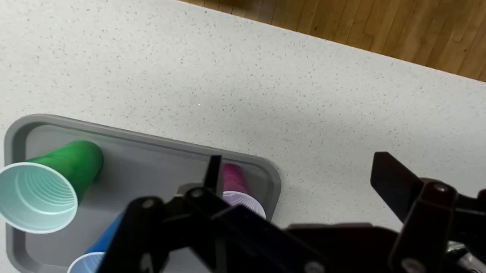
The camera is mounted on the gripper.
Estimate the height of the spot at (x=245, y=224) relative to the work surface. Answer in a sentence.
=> Its height is 33.6 cm.
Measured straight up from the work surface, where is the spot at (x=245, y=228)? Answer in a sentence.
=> It's 33.8 cm up.
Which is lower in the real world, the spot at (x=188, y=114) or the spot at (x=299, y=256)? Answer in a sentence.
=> It's the spot at (x=188, y=114).
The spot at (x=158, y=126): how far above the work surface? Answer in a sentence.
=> Its height is 0.0 cm.
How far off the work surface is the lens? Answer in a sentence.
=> It's 40.9 cm up.
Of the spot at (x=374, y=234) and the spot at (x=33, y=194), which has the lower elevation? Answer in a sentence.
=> It's the spot at (x=33, y=194).
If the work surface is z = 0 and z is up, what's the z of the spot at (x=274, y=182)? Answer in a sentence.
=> Its height is 1.6 cm.
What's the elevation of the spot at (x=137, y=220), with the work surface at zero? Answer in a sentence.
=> Its height is 32.7 cm.
